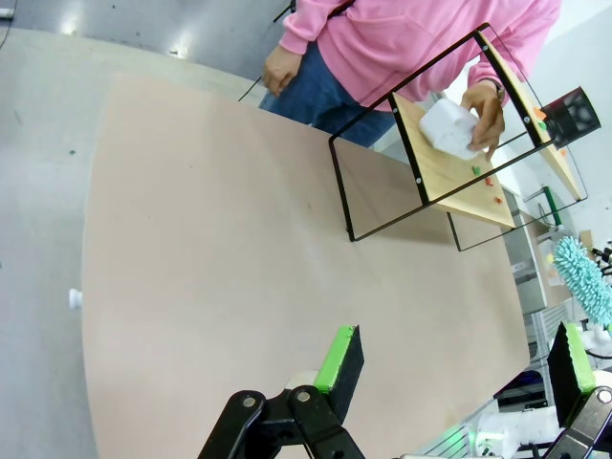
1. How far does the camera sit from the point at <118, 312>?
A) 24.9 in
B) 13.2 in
B) 13.2 in
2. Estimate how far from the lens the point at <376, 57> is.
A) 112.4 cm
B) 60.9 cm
B) 60.9 cm
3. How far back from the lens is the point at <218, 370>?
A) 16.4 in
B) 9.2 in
A) 16.4 in
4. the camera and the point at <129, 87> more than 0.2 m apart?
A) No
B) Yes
B) Yes
